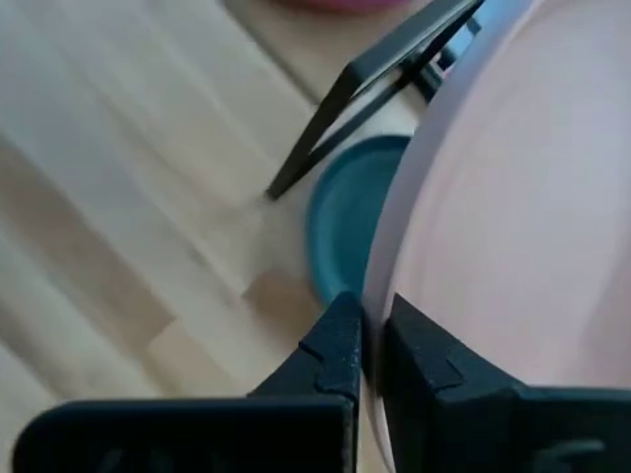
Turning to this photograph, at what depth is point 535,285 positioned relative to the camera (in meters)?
0.15

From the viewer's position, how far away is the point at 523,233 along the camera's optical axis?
136mm

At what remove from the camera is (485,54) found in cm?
8.7

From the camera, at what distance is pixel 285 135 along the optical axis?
1.237 feet

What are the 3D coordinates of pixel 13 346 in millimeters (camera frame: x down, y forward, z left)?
(71, 276, 194)

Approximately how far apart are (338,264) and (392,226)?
0.27 metres

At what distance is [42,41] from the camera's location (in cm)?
32.5

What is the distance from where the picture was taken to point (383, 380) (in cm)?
8.9

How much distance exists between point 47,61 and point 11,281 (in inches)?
6.57

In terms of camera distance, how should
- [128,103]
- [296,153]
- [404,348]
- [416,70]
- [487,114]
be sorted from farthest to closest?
[416,70]
[128,103]
[296,153]
[487,114]
[404,348]

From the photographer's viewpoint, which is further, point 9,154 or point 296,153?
point 9,154

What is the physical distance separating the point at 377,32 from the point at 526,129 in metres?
0.37

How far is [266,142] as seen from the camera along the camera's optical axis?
36.9cm

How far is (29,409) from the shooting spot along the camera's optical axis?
0.891ft

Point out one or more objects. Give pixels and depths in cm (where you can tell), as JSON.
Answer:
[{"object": "black shelf leg", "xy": [346, 111]}, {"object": "dark plate", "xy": [352, 217], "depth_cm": 37.3}]

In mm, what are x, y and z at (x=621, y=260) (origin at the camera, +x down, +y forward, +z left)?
(10, 162, -120)

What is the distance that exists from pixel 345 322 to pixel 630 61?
0.392 ft

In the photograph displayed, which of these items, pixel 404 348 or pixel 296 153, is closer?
pixel 404 348
